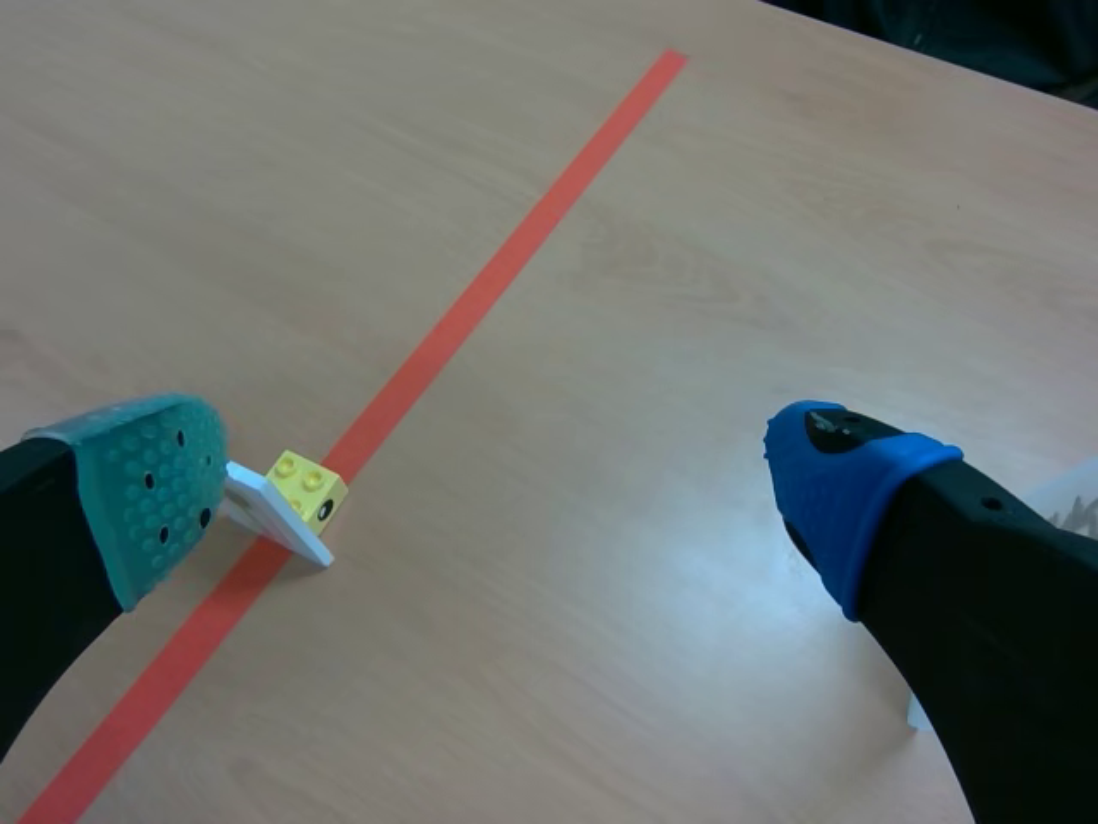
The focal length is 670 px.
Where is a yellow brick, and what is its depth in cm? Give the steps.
Position in the image: (314, 490)
Edges: (275, 465), (335, 511)
Size in pixels = sqrt((335 - 275)**2 + (511 - 465)**2) = 76 px
Physical size ~ 3.6 cm
Distance = focal length * physical size / size in pixels = 670 * 3.6 / 76 = 31.7 cm
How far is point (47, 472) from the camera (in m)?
0.08
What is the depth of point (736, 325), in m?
0.39
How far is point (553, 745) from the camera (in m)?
0.29
